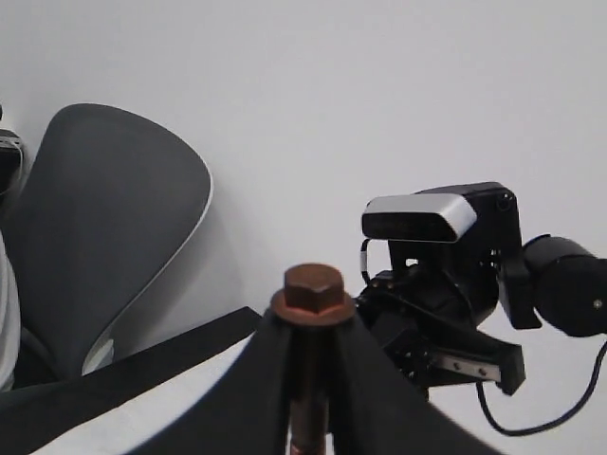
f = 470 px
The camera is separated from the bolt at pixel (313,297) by 99mm.
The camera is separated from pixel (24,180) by 1236mm.
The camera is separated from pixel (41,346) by 911mm.
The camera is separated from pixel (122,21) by 972mm.
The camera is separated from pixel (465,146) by 661mm.
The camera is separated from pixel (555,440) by 678mm.
